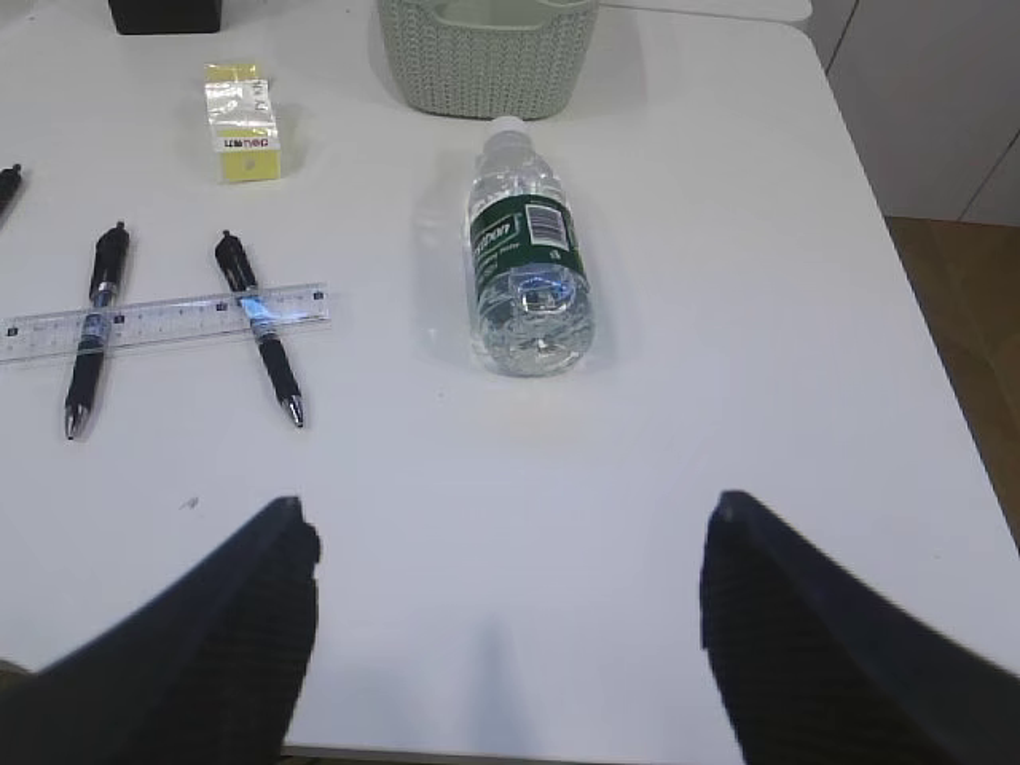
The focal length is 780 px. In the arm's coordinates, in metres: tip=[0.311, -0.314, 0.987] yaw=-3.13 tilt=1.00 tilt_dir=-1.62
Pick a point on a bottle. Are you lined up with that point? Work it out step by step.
Bottle: pixel (526, 257)
Going straight down, the gripper lands at: (448, 725)
Error right in the picture ≈ 0.033 m
Error up in the picture ≈ 0.208 m
Picture right, in the arm's axes = (cos(yaw), sin(yaw)) = (cos(-3.13), sin(-3.13)) = (-1.000, -0.012)
Picture up, in the arm's axes = (-sin(yaw), cos(yaw)) = (0.012, -1.000)
Move = error right × picture right + error up × picture up = 0.033 × (-1.000, -0.012) + 0.208 × (0.012, -1.000) = (-0.031, -0.208) m
New position = tip + move = (0.311, -0.314) + (-0.031, -0.208) = (0.280, -0.522) m
Distance to move = √((-0.031)² + (-0.208)²) = 0.210 m
Lined up (within 0.02 m)? 0.210 ≥ 0.02, so no
